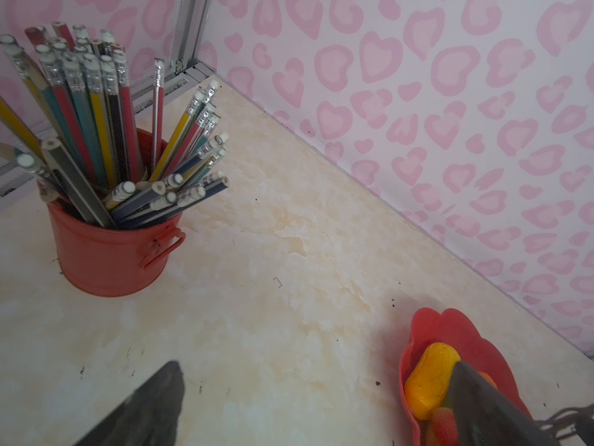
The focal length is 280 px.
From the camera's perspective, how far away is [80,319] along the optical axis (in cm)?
25.9

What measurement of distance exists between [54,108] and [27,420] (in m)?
0.204

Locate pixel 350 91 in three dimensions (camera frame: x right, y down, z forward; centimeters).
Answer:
(9.8, -22.5, 50.6)

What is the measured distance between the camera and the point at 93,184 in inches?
9.02

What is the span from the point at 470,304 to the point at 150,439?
2.024 ft

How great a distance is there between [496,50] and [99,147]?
521 millimetres

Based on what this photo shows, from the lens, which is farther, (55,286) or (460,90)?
(460,90)

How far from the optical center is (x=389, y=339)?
1.339 feet

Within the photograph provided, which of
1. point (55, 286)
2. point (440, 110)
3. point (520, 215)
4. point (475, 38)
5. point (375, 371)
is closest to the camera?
point (55, 286)

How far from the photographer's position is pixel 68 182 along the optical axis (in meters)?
0.158

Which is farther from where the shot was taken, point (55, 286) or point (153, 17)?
point (153, 17)

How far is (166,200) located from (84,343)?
6.81 inches

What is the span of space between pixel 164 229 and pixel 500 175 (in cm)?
57.6

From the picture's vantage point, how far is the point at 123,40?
1.366 ft

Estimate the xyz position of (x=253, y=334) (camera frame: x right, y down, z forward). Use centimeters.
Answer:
(-4.7, 11.6, 32.1)

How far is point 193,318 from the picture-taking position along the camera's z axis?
0.301 m

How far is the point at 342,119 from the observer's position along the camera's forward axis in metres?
0.543

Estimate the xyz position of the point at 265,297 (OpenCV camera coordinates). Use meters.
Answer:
(-0.037, 0.085, 0.351)

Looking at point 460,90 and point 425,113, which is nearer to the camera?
point 460,90

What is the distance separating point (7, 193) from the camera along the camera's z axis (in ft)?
0.972

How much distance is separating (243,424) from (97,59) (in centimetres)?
29.2

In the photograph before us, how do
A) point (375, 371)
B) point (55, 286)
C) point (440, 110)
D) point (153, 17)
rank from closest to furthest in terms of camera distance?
point (55, 286)
point (375, 371)
point (153, 17)
point (440, 110)

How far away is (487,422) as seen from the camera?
0.072 meters
